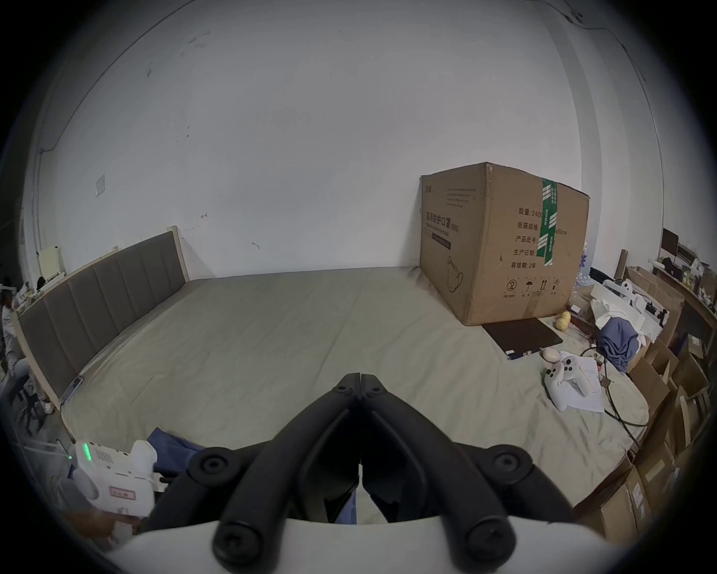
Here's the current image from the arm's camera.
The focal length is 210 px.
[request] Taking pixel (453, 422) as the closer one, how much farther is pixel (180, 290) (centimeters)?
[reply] 68.9 cm
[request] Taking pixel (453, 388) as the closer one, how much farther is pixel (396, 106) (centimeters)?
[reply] 41.1 cm
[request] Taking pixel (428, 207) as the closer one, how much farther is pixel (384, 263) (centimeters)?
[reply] 24.9 cm
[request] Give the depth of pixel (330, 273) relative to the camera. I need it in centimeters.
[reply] 110.1 cm
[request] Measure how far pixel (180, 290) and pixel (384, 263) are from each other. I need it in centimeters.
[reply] 127.3 cm
